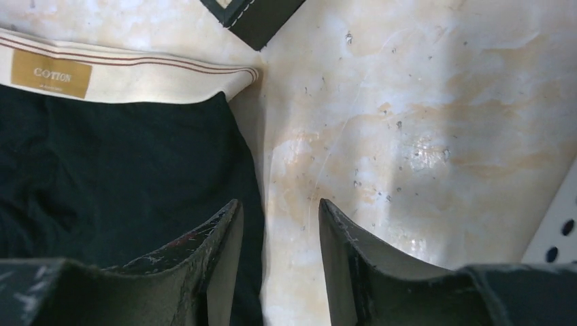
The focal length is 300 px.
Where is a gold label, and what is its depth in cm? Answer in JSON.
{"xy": [43, 73], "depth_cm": 20.1}
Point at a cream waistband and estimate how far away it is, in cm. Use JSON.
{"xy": [64, 69], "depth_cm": 20.1}
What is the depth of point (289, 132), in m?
0.18
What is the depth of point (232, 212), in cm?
12.1
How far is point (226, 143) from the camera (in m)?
0.18
